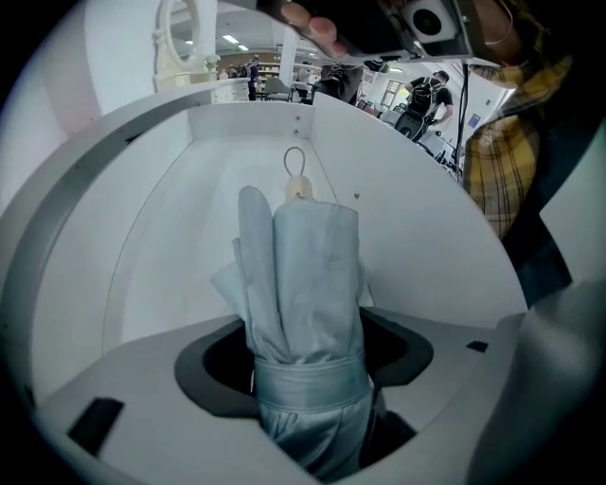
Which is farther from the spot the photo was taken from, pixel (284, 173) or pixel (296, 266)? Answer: pixel (284, 173)
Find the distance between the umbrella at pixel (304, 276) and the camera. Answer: 2.9in
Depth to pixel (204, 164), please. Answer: 7.9in
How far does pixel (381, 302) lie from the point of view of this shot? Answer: 4.4in
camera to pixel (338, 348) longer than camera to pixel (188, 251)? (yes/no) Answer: no
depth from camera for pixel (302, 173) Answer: 8.4in
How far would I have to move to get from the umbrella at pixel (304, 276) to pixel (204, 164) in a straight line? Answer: 10.4in
